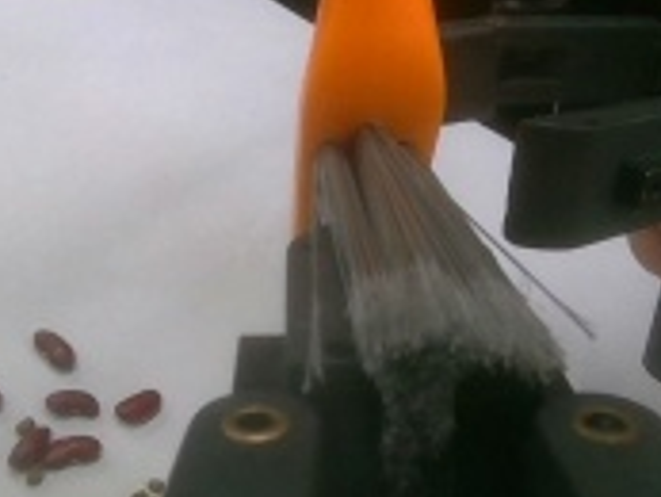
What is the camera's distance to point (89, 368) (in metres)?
0.27

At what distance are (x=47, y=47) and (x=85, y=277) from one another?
0.17m

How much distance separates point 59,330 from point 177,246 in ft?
0.23

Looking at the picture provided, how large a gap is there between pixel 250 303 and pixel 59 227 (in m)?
0.08

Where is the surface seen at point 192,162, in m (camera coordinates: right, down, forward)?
(-0.064, -0.040, 0.380)

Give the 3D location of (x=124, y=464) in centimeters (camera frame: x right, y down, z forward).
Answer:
(-6.2, 6.5, 24.7)

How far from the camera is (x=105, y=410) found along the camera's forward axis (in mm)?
260

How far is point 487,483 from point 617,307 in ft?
1.23

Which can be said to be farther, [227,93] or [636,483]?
[227,93]

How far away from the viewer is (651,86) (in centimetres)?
20.6

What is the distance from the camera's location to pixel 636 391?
372 millimetres

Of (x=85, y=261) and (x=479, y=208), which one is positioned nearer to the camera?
(x=85, y=261)

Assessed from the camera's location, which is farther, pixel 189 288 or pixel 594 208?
pixel 189 288

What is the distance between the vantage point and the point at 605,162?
147 mm

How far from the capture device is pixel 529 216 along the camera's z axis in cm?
14.8

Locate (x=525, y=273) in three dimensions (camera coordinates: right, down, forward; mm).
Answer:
(95, 12, 412)

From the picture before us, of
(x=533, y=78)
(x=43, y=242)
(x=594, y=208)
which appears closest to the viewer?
(x=594, y=208)

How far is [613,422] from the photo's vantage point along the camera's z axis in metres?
0.06

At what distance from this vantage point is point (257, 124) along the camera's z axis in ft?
1.40

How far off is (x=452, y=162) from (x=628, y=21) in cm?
26.6

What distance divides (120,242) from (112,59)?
0.478ft

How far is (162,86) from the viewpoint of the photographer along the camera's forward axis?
42.3 centimetres

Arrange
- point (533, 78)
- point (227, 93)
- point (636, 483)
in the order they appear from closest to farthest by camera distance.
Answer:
point (636, 483), point (533, 78), point (227, 93)
